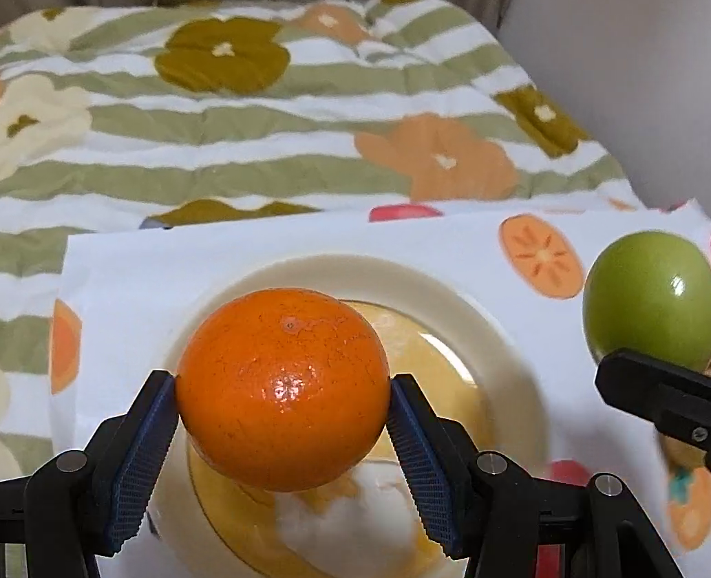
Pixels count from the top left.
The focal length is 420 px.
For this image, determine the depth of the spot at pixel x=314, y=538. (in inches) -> 6.7 in
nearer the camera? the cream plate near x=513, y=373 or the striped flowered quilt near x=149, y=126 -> the cream plate
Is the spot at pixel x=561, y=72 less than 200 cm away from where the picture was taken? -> yes
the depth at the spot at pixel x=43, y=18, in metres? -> 0.657 m
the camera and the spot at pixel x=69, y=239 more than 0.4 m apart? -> no
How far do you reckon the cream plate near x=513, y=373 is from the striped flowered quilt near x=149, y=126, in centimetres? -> 59.8 cm
